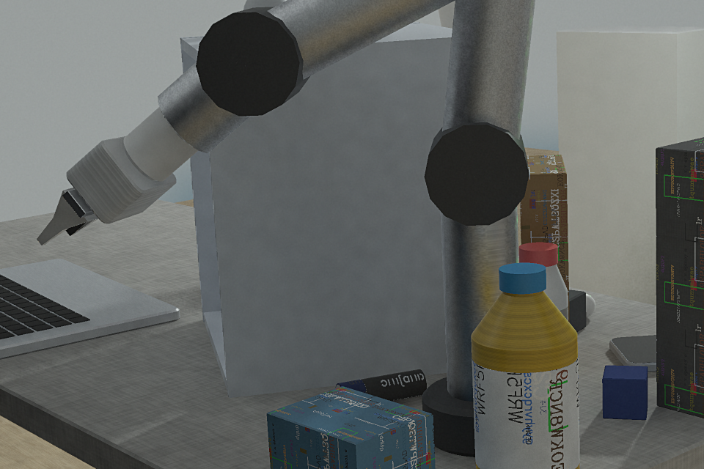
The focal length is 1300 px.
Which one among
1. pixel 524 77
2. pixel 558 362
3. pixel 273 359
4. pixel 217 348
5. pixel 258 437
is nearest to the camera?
pixel 558 362

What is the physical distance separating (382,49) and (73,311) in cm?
46.4

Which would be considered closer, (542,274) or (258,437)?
(542,274)

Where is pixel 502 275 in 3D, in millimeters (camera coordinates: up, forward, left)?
(-26, 827, -96)

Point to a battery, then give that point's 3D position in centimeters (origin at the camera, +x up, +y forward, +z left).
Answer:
[391,385], at (-11.8, 102.1, -3.1)

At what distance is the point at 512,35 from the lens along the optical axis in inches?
33.92

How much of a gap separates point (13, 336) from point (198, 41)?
12.98 inches

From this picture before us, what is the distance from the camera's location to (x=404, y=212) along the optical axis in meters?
1.058

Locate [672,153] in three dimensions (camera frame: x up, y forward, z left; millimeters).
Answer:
(58, 936, -230)

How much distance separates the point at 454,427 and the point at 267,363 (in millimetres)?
210

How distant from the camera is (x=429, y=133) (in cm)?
104.9

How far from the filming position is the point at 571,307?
3.834 ft

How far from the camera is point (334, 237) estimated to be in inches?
41.34

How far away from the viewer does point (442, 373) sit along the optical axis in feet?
3.582

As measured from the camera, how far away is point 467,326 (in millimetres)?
907

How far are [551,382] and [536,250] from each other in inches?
7.92

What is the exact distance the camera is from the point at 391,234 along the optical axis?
3.475 feet

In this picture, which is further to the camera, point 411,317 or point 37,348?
point 37,348
